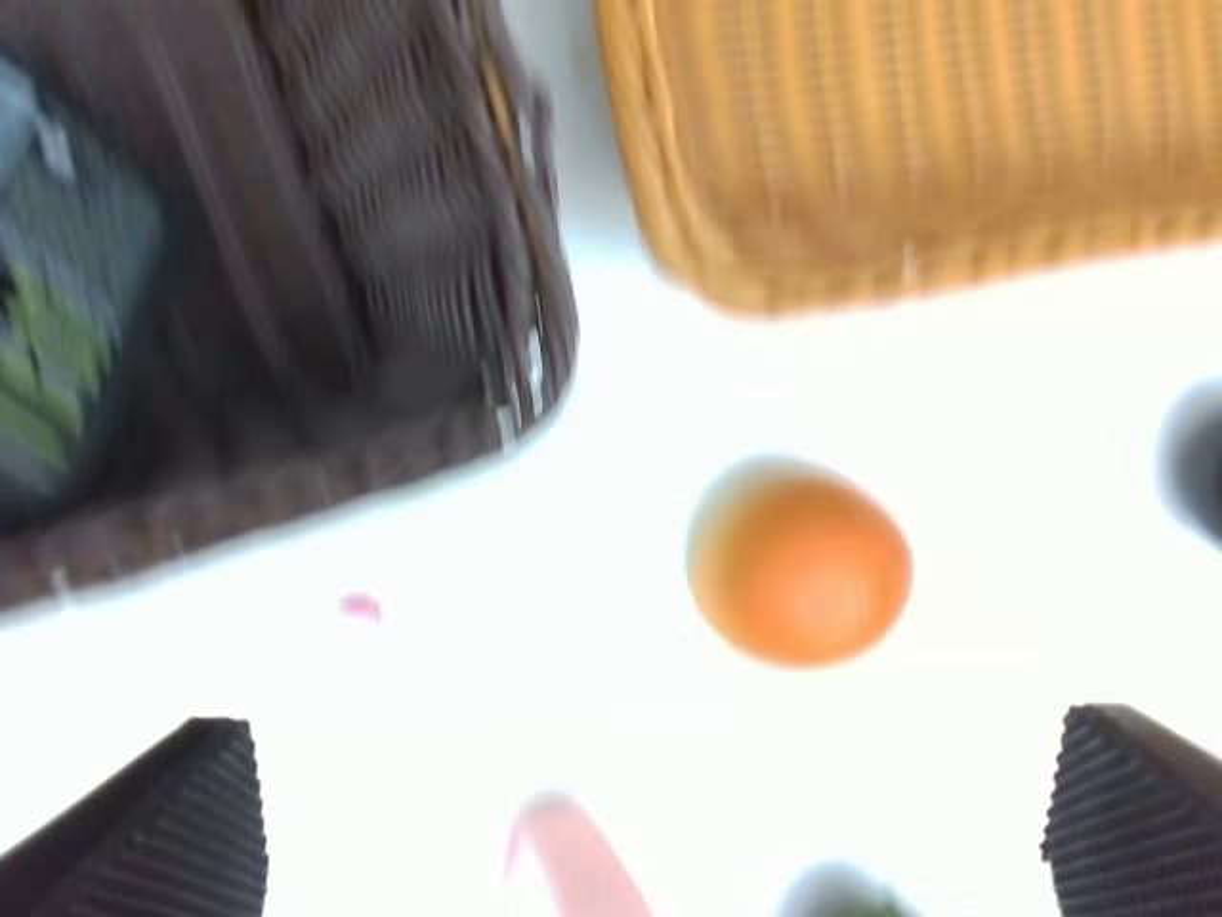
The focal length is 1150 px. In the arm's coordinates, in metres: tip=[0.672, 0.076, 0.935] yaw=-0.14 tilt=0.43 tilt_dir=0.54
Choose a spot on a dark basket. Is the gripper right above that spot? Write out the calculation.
Dark basket: at (367, 333)
Spot straight below the gripper: (366, 475)
Gap right in the image ≈ 0.001 m
Gap up in the image ≈ 0.041 m
Image right, in the arm's axes = (cos(yaw), sin(yaw)) = (cos(-0.14), sin(-0.14)) = (0.990, -0.140)
Image up, in the arm's axes = (-sin(yaw), cos(yaw)) = (0.140, 0.990)
Move = gap right * image right + gap up * image up = 0.001 * (0.990, -0.140) + 0.041 * (0.140, 0.990) = (0.007, 0.040) m
Goal = tip + move = (0.672, 0.076) + (0.007, 0.040) = (0.679, 0.116) m
Length of the move = sqrt(0.007^2 + 0.040^2) = 0.041 m
Lined up (within 0.02 m)? 0.041 >= 0.02, so no
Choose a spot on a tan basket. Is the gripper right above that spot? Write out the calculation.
Tan basket: at (829, 151)
Spot straight below the gripper: (366, 475)
Gap right in the image ≈ 0.143 m
Gap up in the image ≈ 0.094 m
Image right, in the arm's axes = (cos(yaw), sin(yaw)) = (cos(-0.14), sin(-0.14)) = (0.990, -0.140)
Image up, in the arm's axes = (-sin(yaw), cos(yaw)) = (0.140, 0.990)
Move = gap right * image right + gap up * image up = 0.143 * (0.990, -0.140) + 0.094 * (0.140, 0.990) = (0.155, 0.073) m
Goal = tip + move = (0.672, 0.076) + (0.155, 0.073) = (0.827, 0.149) m
Length of the move = sqrt(0.155^2 + 0.073^2) = 0.171 m
Lined up (within 0.02 m)? 0.171 >= 0.02, so no
